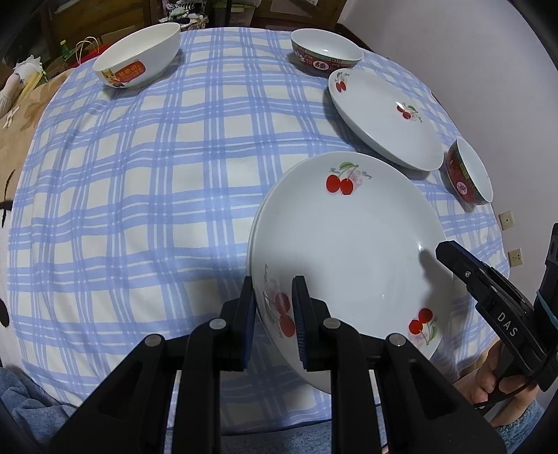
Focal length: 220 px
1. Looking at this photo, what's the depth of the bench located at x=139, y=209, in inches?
Its depth is about 6.2 in.
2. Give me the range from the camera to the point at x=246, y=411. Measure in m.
About 0.132 m.
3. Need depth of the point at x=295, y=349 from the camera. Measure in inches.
Roughly 4.5 in.
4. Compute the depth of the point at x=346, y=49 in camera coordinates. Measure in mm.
That's 250 mm.
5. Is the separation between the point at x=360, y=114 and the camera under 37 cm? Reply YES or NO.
YES
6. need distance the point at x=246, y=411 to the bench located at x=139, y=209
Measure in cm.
They're about 19.7 cm apart.
